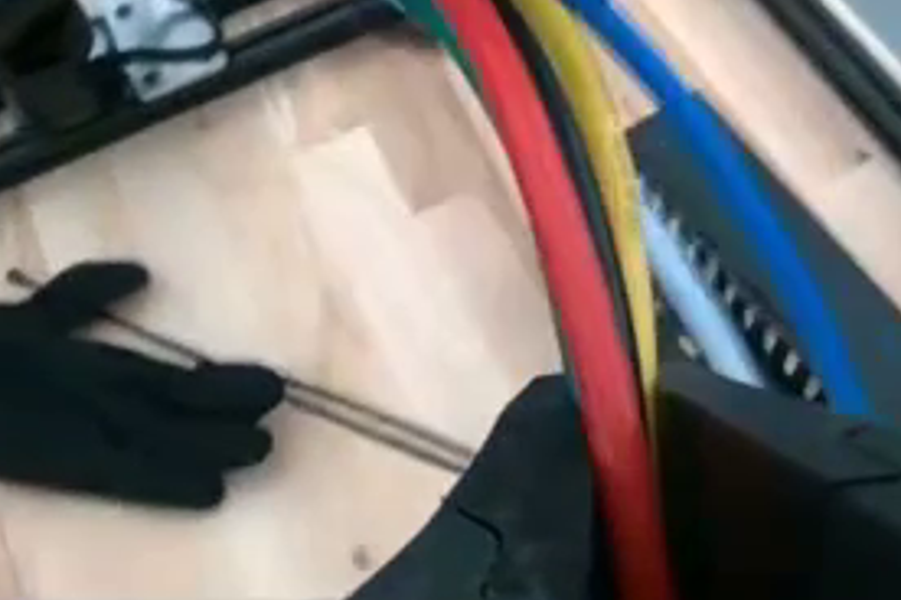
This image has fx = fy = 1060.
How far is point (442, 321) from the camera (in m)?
0.51
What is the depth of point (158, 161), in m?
0.56
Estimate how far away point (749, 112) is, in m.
0.56
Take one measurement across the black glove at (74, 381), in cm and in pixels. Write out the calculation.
True span ≈ 11.2 cm
Edges: (57, 486), (95, 261)
Span in pixels = √((95 − 57)² + (486 − 261)²) = 228 px
